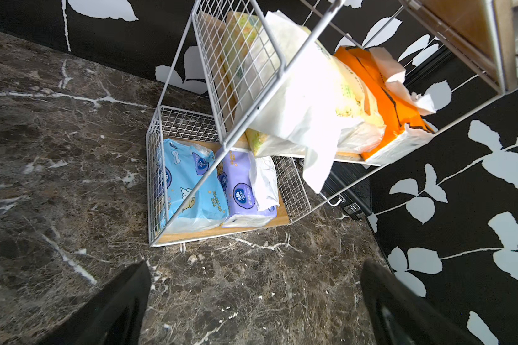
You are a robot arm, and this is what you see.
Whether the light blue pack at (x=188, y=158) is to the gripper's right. No
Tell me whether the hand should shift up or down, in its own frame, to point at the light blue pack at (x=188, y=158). Down
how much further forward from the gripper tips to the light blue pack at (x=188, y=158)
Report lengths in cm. Roughly 24.8cm
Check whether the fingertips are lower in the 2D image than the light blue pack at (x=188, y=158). Yes
